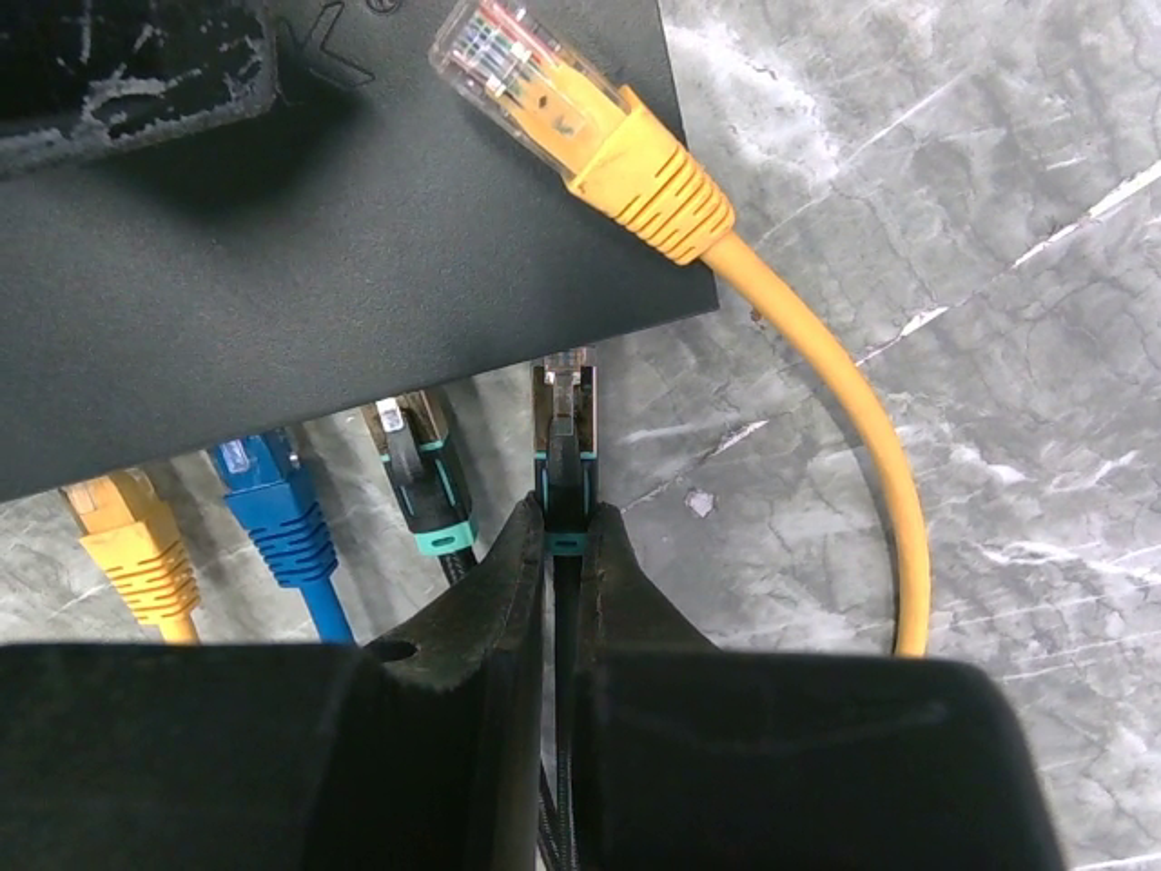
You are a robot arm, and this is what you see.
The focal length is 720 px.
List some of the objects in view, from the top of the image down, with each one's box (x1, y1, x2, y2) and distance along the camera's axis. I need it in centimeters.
- yellow ethernet cable: [430, 0, 931, 657], 8.5 cm
- black plastic part: [0, 0, 717, 499], 10.5 cm
- black plastic part: [0, 0, 276, 180], 5.9 cm
- black plastic part: [383, 426, 472, 533], 13.0 cm
- blue ethernet cable: [209, 430, 354, 642], 12.8 cm
- yellow ethernet cable: [63, 470, 200, 644], 13.0 cm

